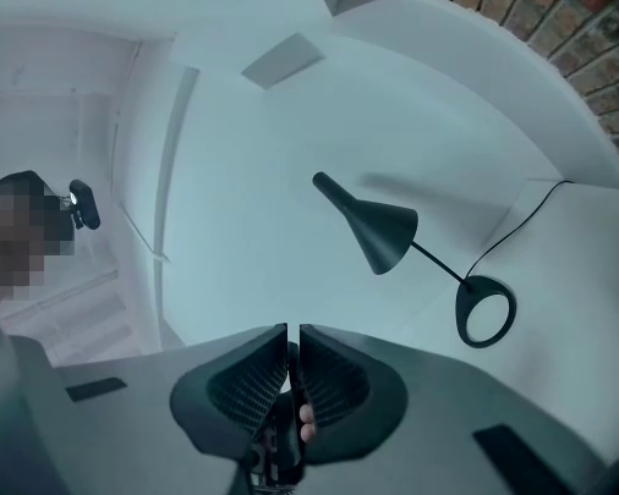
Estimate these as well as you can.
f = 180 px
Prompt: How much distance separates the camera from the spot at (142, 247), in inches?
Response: 43.6 in

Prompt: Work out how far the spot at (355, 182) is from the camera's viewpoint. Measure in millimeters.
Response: 496 mm

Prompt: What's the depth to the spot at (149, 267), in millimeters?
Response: 1137 mm

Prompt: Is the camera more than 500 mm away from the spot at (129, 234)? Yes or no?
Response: yes

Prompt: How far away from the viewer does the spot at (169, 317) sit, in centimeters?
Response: 143.7 cm

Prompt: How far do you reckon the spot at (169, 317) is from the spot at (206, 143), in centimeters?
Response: 164.1 cm

